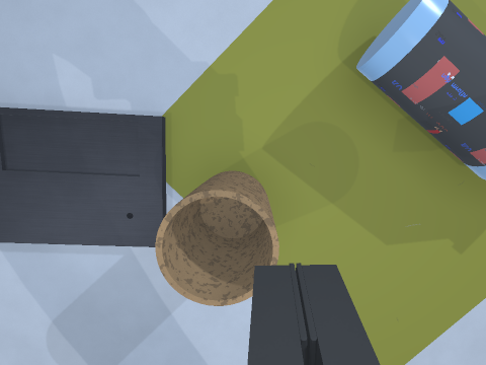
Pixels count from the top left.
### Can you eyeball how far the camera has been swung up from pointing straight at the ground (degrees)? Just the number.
10

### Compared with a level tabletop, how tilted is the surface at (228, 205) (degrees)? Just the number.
0

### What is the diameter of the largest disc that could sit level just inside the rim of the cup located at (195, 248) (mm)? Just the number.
62

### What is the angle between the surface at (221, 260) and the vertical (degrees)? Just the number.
1

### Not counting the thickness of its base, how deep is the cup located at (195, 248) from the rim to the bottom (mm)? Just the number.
92

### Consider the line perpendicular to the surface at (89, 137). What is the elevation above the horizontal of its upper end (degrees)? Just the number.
90

